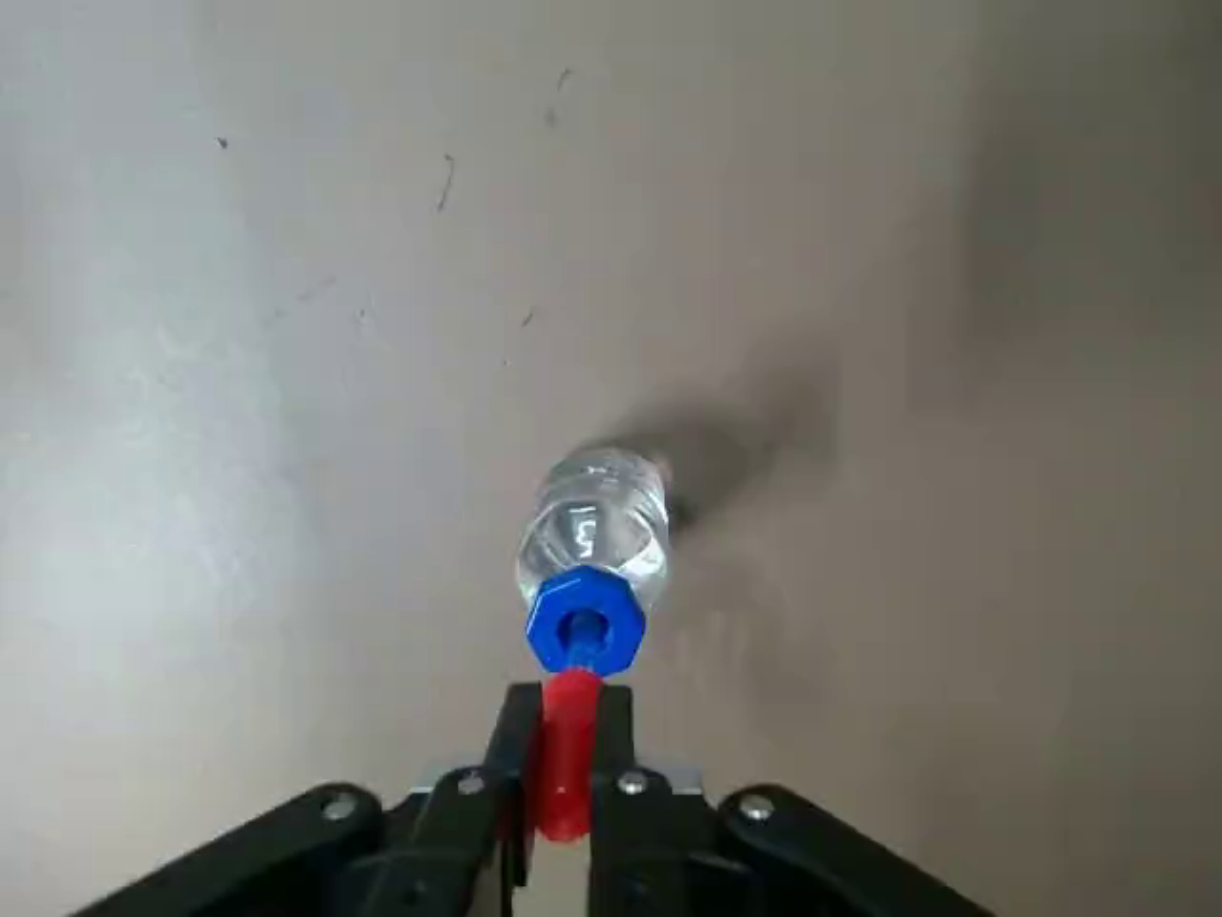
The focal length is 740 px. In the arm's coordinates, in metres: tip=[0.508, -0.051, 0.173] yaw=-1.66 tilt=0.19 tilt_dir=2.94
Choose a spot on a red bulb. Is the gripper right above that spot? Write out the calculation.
Red bulb: pixel (568, 755)
Where the gripper would land: (590, 577)
Gap right in the image: about 0.000 m
Gap up in the image: about 0.008 m, ignoring height (the point only appears below the landing spot because of the viewpoint)
Image right, in the arm's axes = (cos(yaw), sin(yaw)) = (cos(-1.66), sin(-1.66)) = (-0.089, -0.996)
Image up, in the arm's axes = (-sin(yaw), cos(yaw)) = (0.996, -0.089)
Move = gap right * image right + gap up * image up = 0.000 * (-0.089, -0.996) + 0.008 * (0.996, -0.089) = (0.008, -0.001) m
Target = tip + move = (0.508, -0.051) + (0.008, -0.001) = (0.516, -0.052) m
Length of the move = sqrt(0.008^2 + (-0.001)^2) = 0.008 m
Lined up (within 0.02 m)? 0.008 < 0.02, so yes
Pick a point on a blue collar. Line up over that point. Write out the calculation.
Blue collar: pixel (583, 619)
Where the gripper would land: (590, 577)
Gap right in the image: about -0.003 m
Gap up in the image: about -0.015 m
Image right, in the arm's axes = (cos(yaw), sin(yaw)) = (cos(-1.66), sin(-1.66)) = (-0.089, -0.996)
Image up, in the arm's axes = (-sin(yaw), cos(yaw)) = (0.996, -0.089)
Move = gap right * image right + gap up * image up = -0.003 * (-0.089, -0.996) + (-0.015) * (0.996, -0.089) = (-0.015, 0.004) m
Target = tip + move = (0.508, -0.051) + (-0.015, 0.004) = (0.493, -0.047) m
Length of the move = sqrt((-0.015)^2 + 0.004^2) = 0.016 m
Lined up to begin with (within 0.02 m)? 0.016 < 0.02, so yes
